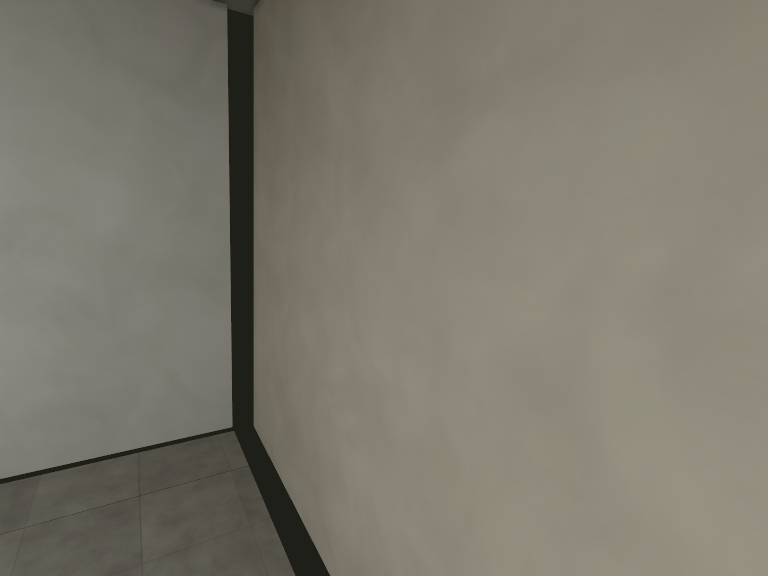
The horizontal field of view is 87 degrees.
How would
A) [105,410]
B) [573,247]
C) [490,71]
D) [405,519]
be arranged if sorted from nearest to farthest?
1. [573,247]
2. [490,71]
3. [405,519]
4. [105,410]

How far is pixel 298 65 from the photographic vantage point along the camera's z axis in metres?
1.716

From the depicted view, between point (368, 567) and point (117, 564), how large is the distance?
1.125 meters

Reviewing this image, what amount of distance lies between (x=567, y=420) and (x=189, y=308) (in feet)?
7.502

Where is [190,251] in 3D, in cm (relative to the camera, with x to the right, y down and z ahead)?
(-113.5, -21.4, 237.8)

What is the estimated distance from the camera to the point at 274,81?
1997 mm

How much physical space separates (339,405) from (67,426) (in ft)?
5.772

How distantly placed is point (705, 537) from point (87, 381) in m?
2.693

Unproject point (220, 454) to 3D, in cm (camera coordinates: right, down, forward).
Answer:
(-99.2, 101.0, 246.0)

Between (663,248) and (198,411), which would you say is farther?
(198,411)

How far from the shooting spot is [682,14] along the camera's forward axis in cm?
54.0

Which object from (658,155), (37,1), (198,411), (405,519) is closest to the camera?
(658,155)

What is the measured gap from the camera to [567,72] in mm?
683

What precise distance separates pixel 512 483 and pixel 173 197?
7.320ft

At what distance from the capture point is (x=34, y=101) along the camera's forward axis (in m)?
1.892

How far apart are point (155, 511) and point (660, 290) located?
2353mm

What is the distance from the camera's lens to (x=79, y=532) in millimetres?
1851

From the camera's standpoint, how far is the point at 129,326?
2298mm

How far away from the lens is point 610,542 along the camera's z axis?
0.665 metres

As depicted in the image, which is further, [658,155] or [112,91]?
[112,91]

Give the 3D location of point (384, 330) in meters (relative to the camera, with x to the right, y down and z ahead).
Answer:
(0.002, 0.130, 1.237)

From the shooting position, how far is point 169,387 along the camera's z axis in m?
2.483

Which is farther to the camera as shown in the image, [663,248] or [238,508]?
[238,508]
